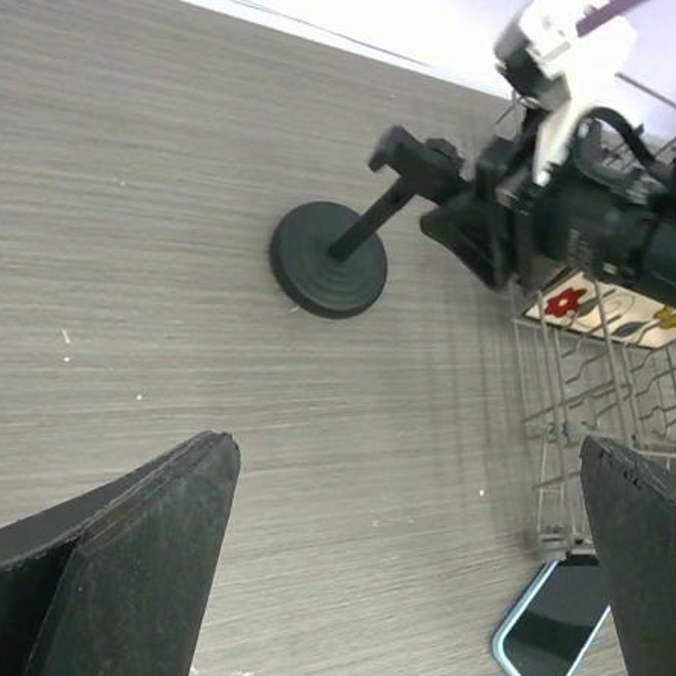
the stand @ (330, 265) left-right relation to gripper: left
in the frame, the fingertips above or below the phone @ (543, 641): above
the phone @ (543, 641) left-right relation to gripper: right
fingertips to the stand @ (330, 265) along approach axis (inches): 13
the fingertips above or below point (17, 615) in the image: above
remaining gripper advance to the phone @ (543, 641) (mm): 66
